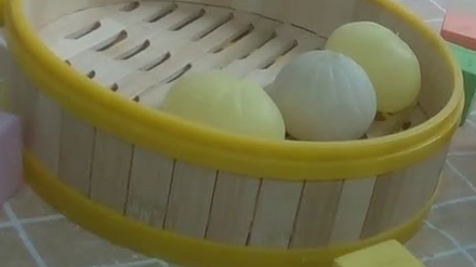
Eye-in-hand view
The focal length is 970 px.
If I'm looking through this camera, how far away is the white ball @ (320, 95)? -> 463 millimeters
